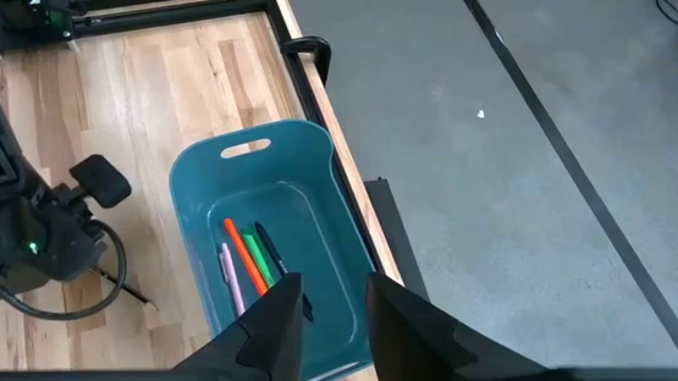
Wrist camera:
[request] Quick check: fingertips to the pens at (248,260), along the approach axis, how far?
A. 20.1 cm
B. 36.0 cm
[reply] B.
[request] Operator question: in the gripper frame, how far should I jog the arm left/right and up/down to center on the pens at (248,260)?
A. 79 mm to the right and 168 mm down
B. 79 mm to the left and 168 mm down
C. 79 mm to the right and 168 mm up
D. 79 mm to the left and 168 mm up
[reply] B.
